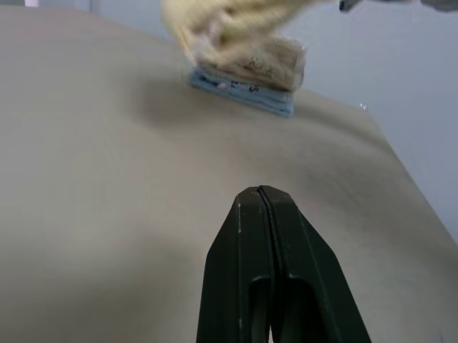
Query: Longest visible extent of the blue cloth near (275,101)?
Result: 0.155 metres
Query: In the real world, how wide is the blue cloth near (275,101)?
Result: 0.030 metres
